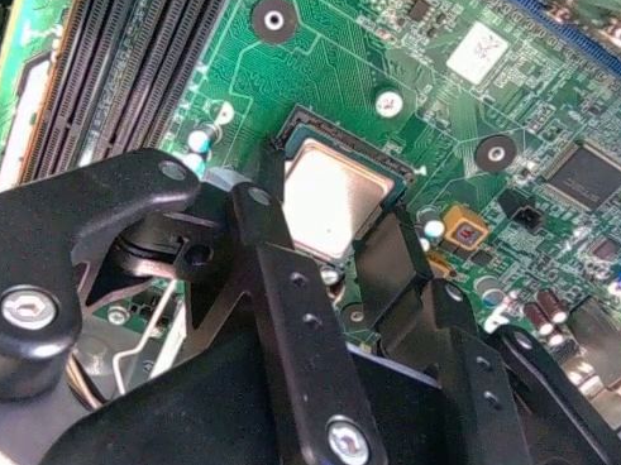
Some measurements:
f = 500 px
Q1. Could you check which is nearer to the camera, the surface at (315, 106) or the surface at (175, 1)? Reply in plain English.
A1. The surface at (175, 1) sits closer.

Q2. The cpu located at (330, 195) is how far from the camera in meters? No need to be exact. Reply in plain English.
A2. Roughly 0.15 metres from the viewpoint.

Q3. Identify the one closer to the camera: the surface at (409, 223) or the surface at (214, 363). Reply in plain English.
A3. The surface at (214, 363) is closer.

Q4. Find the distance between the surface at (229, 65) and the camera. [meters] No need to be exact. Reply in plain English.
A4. The depth is 0.13 metres.

